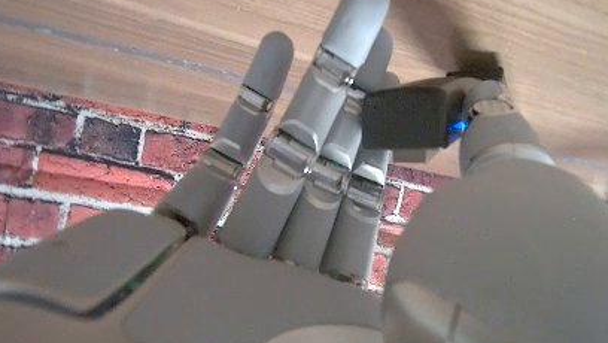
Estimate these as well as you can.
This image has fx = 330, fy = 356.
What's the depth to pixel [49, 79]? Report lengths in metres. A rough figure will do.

0.46

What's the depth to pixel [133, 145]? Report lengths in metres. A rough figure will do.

0.56

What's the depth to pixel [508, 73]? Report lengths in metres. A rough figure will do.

0.23

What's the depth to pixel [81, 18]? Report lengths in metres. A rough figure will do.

0.28

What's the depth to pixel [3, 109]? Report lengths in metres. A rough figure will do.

0.53

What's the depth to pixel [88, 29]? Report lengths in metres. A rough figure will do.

0.29

